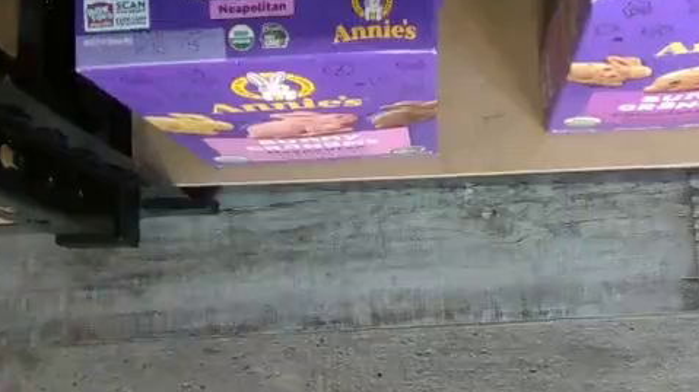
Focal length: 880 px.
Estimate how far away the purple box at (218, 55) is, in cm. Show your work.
Real size ≈ 13.5 cm
Edge pixels: (77, 61), (436, 48)
Apparent size = √((436 - 77)² + (61 - 48)²) = 359 px
Distance from the camera = focal length × real size / apparent size = 880 × 13.5 / 359 = 33.1 cm
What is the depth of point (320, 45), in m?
0.331
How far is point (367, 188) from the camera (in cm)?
60.1
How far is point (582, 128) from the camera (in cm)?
51.9
